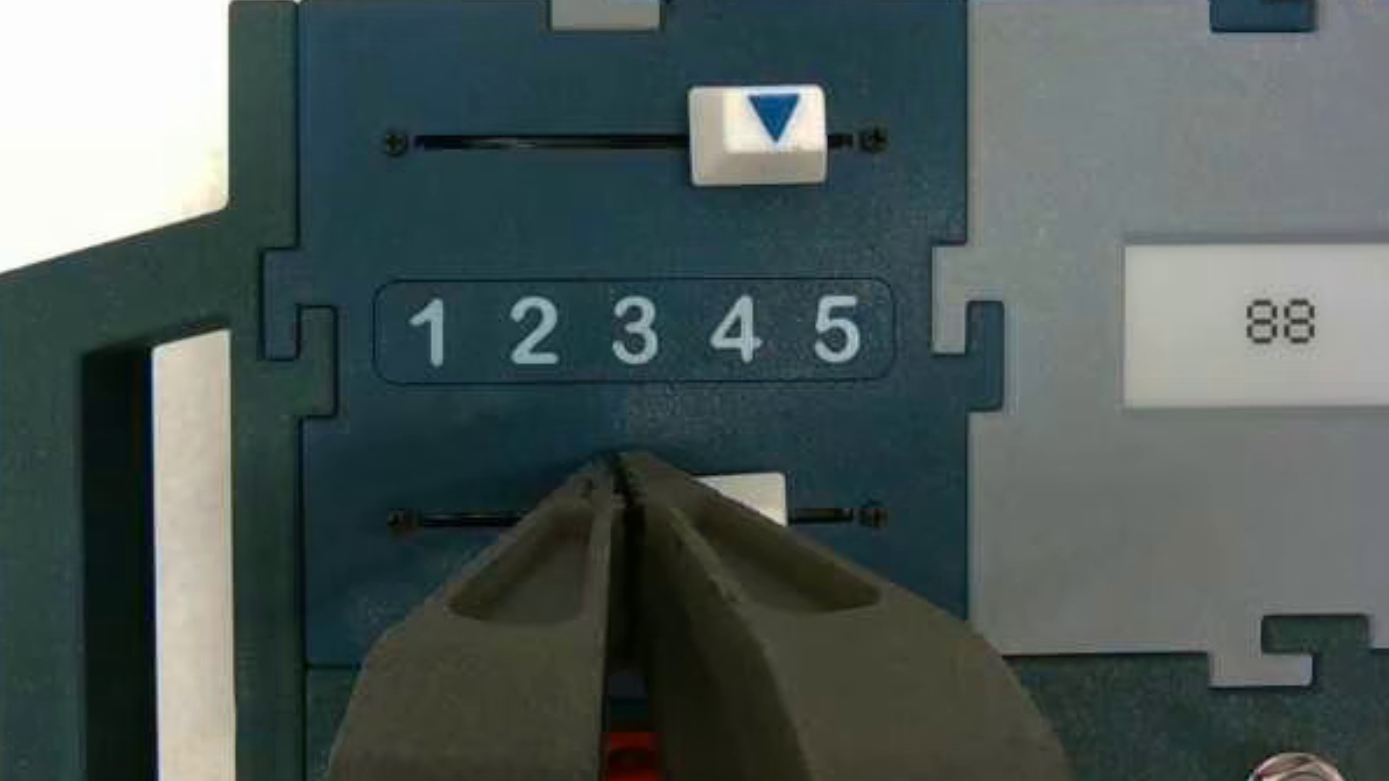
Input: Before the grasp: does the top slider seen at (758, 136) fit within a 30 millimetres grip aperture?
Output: Yes
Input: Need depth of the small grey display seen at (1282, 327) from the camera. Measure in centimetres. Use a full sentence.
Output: The small grey display seen at (1282, 327) has a depth from the camera of 15.4 centimetres.
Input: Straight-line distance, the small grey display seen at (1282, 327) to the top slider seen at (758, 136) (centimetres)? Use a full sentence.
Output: distance from the small grey display seen at (1282, 327) to the top slider seen at (758, 136) is roughly 9.0 centimetres
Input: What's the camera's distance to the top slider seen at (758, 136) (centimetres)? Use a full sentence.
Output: Relative to the camera, the top slider seen at (758, 136) sits at a depth of 13.7 centimetres.
